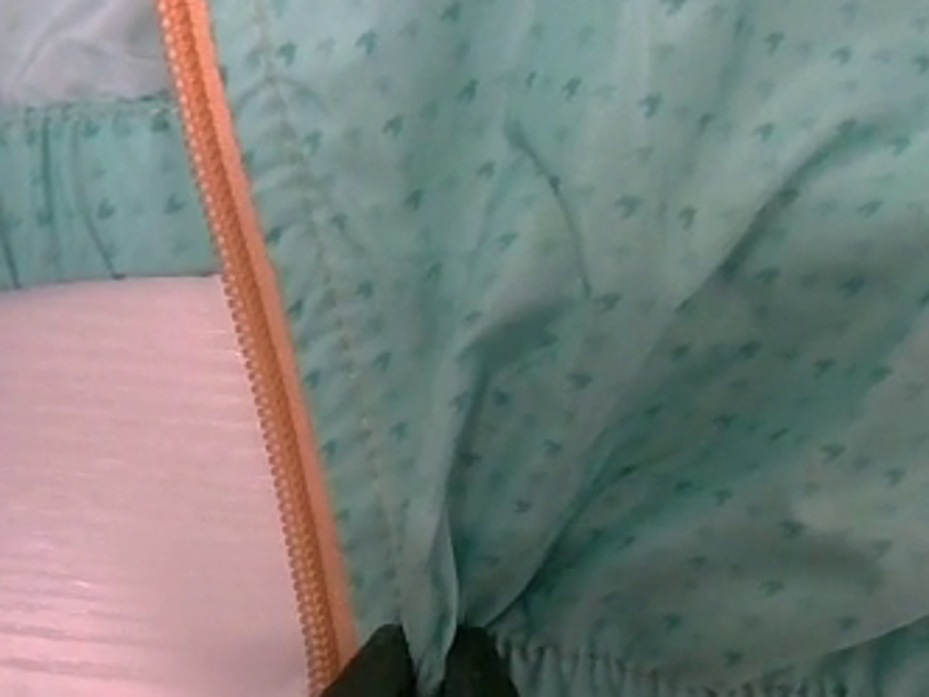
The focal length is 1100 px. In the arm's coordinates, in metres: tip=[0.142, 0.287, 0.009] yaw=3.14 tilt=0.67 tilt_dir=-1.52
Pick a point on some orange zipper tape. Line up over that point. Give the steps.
Orange zipper tape: pixel (295, 480)
Going straight down, the gripper lands at: (429, 656)
Offset right in the image: about -0.017 m
Offset up in the image: about 0.025 m
Image right, in the arm's axes = (cos(yaw), sin(yaw)) = (cos(3.14), sin(3.14)) = (-1.000, 0.002)
Image up, in the arm's axes = (-sin(yaw), cos(yaw)) = (-0.002, -1.000)
Move = offset right * image right + offset up * image up = -0.017 * (-1.000, 0.002) + 0.025 * (-0.002, -1.000) = (0.017, -0.025) m
Target = tip + move = (0.142, 0.287) + (0.017, -0.025) = (0.159, 0.262) m
Distance to move = sqrt(0.017^2 + (-0.025)^2) = 0.030 m
Lined up before moving (within 0.02 m)? 0.030 >= 0.02, so no
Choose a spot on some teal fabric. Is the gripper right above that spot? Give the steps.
Teal fabric: pixel (812, 258)
Going straight down, the gripper lands at: (429, 656)
Offset right in the image: about 0.047 m
Offset up in the image: about 0.053 m
Image right, in the arm's axes = (cos(yaw), sin(yaw)) = (cos(3.14), sin(3.14)) = (-1.000, 0.002)
Image up, in the arm's axes = (-sin(yaw), cos(yaw)) = (-0.002, -1.000)
Move = offset right * image right + offset up * image up = 0.047 * (-1.000, 0.002) + 0.053 * (-0.002, -1.000) = (-0.047, -0.053) m
Target = tip + move = (0.142, 0.287) + (-0.047, -0.053) = (0.095, 0.234) m
Distance to move = sqrt((-0.047)^2 + (-0.053)^2) = 0.071 m
Lined up (within 0.02 m)? 0.071 >= 0.02, so no
